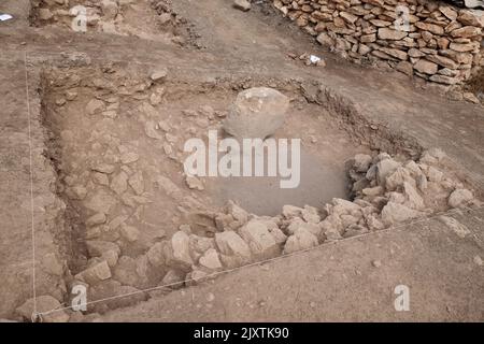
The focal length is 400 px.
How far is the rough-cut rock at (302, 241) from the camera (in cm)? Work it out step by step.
Edges: (283, 247), (318, 239)
Real span ≈ 30.8 cm
Apparent span = √((318 − 283)² + (247 − 239)²) = 36 px
Depth = focal length × real span ÷ apparent span = 400 × 30.8 ÷ 36 = 342.2 cm
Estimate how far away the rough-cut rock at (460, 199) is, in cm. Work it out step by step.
Edges: (447, 203), (473, 194)
Real span ≈ 27.7 cm
Apparent span = √((473 − 447)² + (203 − 194)²) = 28 px
Depth = focal length × real span ÷ apparent span = 400 × 27.7 ÷ 28 = 395.7 cm
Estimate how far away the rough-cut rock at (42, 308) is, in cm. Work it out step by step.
Edges: (16, 313), (67, 313)
Real span ≈ 34.5 cm
Apparent span = 67 − 16 = 51 px
Depth = focal length × real span ÷ apparent span = 400 × 34.5 ÷ 51 = 270.6 cm
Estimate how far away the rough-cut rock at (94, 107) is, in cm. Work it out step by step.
Edges: (85, 106), (105, 106)
Real span ≈ 27.0 cm
Apparent span = 105 − 85 = 20 px
Depth = focal length × real span ÷ apparent span = 400 × 27.0 ÷ 20 = 540.0 cm
